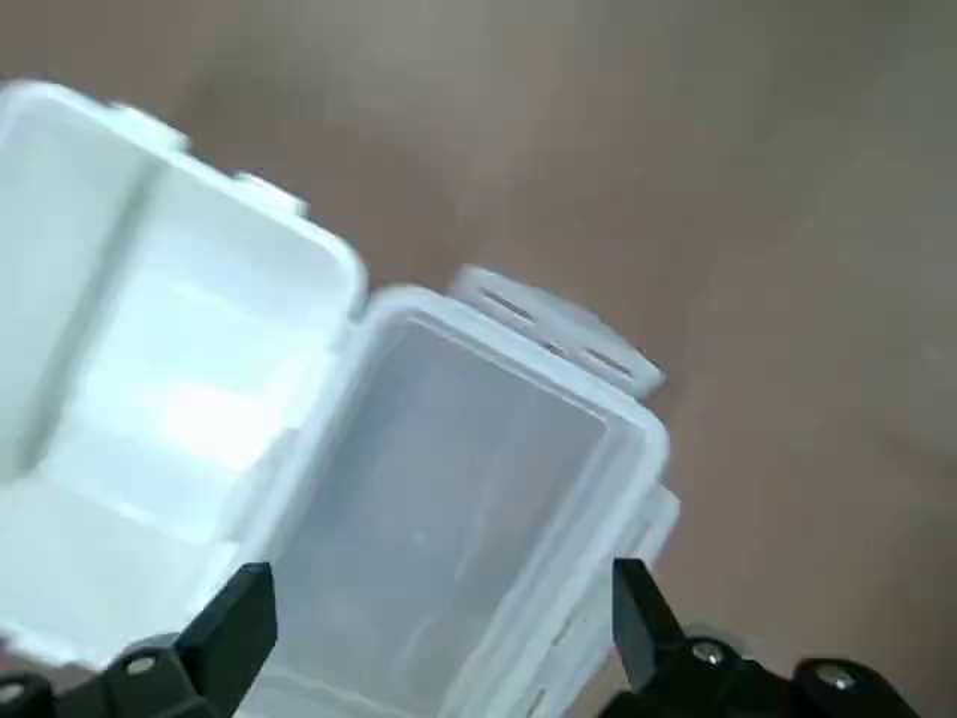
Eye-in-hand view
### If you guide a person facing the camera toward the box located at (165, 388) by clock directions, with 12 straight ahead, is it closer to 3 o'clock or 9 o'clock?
3 o'clock.

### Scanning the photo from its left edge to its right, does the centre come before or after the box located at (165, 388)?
After.

